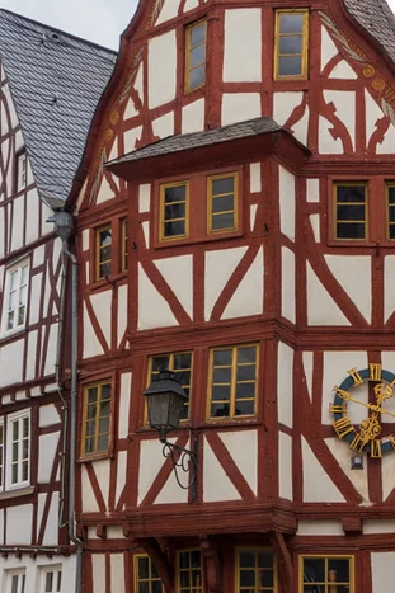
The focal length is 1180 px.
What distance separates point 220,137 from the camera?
1792 cm

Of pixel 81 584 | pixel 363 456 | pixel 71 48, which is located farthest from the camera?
pixel 71 48

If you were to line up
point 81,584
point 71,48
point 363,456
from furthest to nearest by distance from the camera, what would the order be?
point 71,48
point 81,584
point 363,456

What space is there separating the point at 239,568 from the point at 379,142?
22.2 feet

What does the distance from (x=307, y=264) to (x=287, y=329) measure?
1.14 m

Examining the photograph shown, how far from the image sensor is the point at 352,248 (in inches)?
697

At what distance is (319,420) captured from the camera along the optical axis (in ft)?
56.0

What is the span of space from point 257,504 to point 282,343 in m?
2.42

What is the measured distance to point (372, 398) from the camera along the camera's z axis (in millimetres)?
17006

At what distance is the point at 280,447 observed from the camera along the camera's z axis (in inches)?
655

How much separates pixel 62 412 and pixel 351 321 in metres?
6.38

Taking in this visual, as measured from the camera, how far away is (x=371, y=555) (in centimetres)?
1637

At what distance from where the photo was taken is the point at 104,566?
1943 centimetres

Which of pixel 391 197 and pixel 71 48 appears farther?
pixel 71 48

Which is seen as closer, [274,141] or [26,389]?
[274,141]

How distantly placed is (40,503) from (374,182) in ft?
28.3

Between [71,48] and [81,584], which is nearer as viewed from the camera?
[81,584]

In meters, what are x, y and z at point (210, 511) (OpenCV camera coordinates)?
(0.17, 3.05, 16.62)

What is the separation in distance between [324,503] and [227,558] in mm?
1691

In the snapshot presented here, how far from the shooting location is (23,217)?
79.0ft

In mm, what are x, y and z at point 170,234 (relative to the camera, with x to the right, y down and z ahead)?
(-411, -962, 18701)

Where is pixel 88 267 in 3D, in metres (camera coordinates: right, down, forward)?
(-1.93, -0.50, 21.21)

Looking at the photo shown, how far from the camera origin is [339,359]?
680 inches
